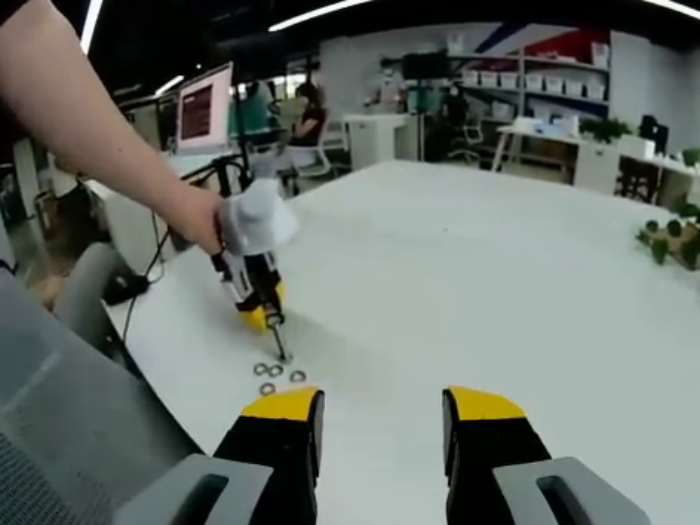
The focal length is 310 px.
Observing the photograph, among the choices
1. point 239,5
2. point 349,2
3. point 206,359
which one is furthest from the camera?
point 349,2

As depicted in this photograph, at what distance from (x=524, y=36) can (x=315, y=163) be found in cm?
418.5

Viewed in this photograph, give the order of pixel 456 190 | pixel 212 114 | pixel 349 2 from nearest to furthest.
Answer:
pixel 212 114 → pixel 456 190 → pixel 349 2

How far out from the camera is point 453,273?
0.503 m

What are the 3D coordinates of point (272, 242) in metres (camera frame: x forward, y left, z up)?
(0.326, 0.083, 0.021)

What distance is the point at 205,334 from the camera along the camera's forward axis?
0.422 meters

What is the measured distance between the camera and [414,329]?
0.398 m

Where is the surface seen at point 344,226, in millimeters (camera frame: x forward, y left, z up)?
(712, 12, 83)

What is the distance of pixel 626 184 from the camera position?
7.201ft

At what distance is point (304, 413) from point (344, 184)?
977 mm

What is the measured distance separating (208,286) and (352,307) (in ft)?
0.911

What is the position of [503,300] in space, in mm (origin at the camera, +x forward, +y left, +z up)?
(426, -228, -58)

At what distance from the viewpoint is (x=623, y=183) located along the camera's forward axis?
2.197m

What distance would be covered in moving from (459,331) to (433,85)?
4.484 meters

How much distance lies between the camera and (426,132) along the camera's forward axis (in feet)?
13.221

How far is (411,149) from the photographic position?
386.1 centimetres

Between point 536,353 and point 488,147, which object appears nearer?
point 536,353

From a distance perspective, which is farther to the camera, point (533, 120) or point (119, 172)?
point (533, 120)

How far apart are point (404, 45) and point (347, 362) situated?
19.330 feet

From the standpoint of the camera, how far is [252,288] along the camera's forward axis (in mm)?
384

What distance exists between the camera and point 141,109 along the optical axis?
4.338 metres

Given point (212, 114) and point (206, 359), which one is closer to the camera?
point (206, 359)

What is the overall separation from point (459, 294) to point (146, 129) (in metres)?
6.156
